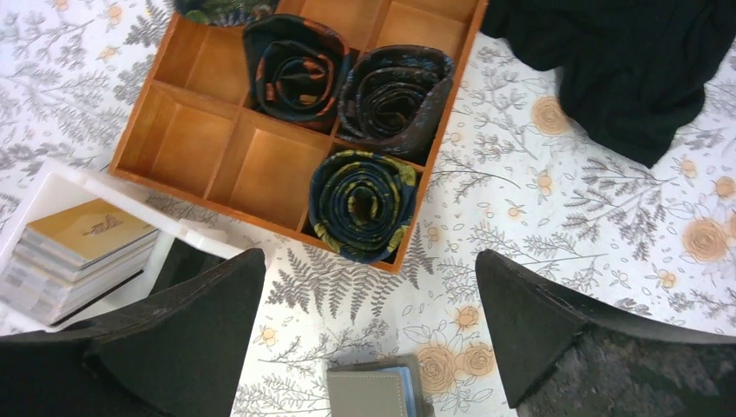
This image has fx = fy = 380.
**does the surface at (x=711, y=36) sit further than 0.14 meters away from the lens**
Yes

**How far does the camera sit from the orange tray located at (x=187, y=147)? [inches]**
I'd say 14.2 inches.

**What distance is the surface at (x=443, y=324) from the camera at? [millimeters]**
343 millimeters or so.

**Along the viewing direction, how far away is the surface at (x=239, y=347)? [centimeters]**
That's 12.4 centimeters.

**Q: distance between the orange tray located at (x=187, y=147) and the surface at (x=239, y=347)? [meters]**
roughly 0.294 meters

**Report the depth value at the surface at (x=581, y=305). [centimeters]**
About 9.1 centimeters from the camera.

